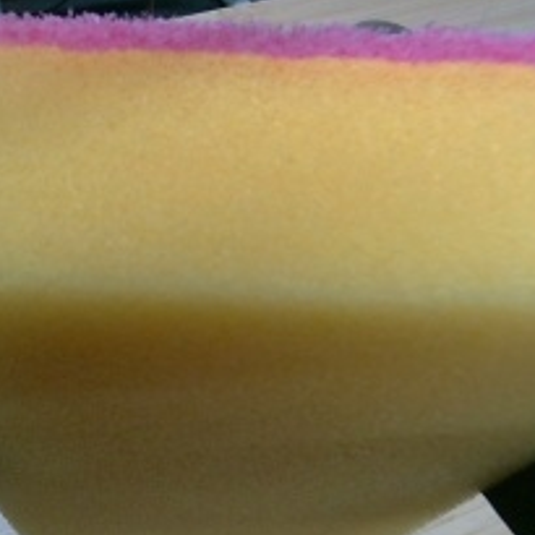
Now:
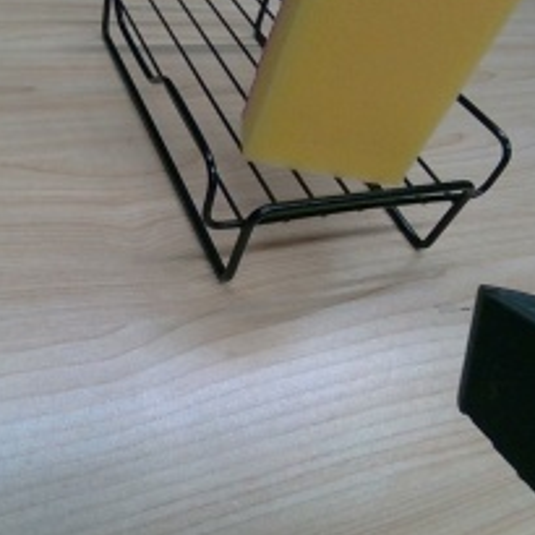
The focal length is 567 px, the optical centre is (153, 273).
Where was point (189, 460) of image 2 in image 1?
out of view
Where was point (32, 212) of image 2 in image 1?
out of view
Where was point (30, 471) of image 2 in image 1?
out of view
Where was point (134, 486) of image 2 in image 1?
out of view
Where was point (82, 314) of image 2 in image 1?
out of view
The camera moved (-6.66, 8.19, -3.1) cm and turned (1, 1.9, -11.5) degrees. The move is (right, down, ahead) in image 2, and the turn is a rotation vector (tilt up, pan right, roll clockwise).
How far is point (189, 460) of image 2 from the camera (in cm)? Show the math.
In image 1: out of view, so can't triangulate
Depth ≈ 18.7 cm
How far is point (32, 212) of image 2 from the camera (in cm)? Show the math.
In image 1: out of view, so can't triangulate
Depth ≈ 24.3 cm
